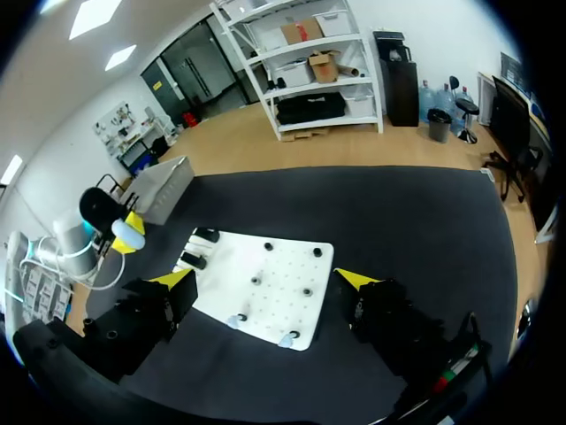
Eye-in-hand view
**Camera distance of the spot at (127, 268)? Tell me briefly.**
Roughly 16.5 inches from the viewpoint.

**What distance is the white stand board near (264, 292) from the camera at? Tell me briefly.**
Approximately 10.1 inches.

**So how far is the spot at (245, 119) from the white stand board near (264, 292)? Tell me briefly.**
126.5 inches or so.

**How far from the camera would you say the spot at (185, 64) is? Tell me briefly.**
113.3 inches.

**Depth to the spot at (416, 300), please. Tell me briefly.**
It's about 6.5 inches away.

**Please determine how far apart the spot at (412, 290) and the spot at (358, 159) are. Tell me briefly.**
Approximately 56.8 inches.

**Can you estimate how far the spot at (187, 287) is from the spot at (185, 64)? Tell me briefly.**
Just about 180.9 inches.

